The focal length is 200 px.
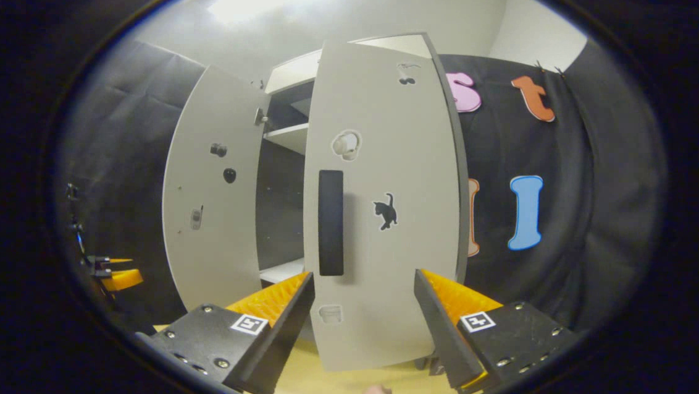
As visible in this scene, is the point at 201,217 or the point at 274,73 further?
the point at 274,73

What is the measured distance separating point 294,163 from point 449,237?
0.568 meters

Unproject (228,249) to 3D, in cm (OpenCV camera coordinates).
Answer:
(-29.4, 14.5, 40.2)

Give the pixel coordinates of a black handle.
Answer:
(330, 221)

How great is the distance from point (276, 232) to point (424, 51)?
2.372 feet

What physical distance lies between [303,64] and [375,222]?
1.904 feet

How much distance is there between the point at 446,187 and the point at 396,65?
28.9 centimetres

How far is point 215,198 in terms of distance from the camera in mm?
380

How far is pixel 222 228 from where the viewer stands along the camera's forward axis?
1.290 feet

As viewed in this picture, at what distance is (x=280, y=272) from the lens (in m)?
0.524

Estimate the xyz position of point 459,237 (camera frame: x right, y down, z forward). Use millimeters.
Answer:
(193, 83, 307)

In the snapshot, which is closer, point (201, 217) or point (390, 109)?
point (390, 109)

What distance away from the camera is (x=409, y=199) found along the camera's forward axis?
29.5 centimetres

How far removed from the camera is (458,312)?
3.09 inches

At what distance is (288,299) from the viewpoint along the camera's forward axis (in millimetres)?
104

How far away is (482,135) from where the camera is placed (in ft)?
1.885

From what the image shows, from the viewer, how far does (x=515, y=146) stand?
1.701ft

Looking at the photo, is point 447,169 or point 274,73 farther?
point 274,73
